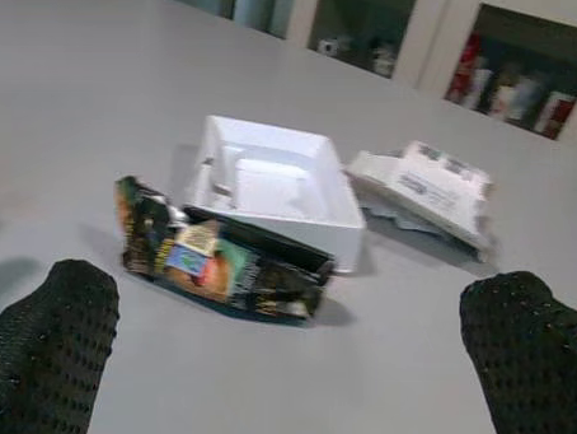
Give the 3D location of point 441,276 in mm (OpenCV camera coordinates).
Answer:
(99, 40, 338)

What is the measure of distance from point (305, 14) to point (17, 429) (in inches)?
48.72

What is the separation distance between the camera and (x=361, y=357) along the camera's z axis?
9.91 inches

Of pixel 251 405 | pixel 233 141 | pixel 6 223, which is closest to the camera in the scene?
pixel 251 405

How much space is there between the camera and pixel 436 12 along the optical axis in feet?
3.435

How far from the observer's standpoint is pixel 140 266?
25.9 cm

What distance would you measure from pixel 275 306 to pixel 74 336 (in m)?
0.182

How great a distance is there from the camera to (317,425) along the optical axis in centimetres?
21.0

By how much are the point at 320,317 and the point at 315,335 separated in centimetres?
1.5

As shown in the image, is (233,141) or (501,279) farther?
(233,141)

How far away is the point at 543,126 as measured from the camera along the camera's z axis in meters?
1.066

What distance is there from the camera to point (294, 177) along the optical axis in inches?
16.13

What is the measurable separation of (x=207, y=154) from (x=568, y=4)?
2.837 feet

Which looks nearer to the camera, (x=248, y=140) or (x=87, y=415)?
(x=87, y=415)

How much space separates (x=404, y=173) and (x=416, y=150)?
23 millimetres

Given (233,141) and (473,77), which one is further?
(473,77)

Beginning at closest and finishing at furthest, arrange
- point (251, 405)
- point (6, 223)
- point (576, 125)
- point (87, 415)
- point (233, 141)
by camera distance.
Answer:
point (87, 415)
point (251, 405)
point (6, 223)
point (233, 141)
point (576, 125)

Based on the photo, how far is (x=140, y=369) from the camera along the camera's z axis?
0.213m

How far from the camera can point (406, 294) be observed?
0.310 m

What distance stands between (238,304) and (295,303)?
29mm

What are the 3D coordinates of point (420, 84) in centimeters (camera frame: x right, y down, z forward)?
(27.2, -27.3, 110.4)

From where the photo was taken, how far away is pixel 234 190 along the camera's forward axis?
0.369 meters

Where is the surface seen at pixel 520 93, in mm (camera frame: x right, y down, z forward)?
(462, -244, 1070)
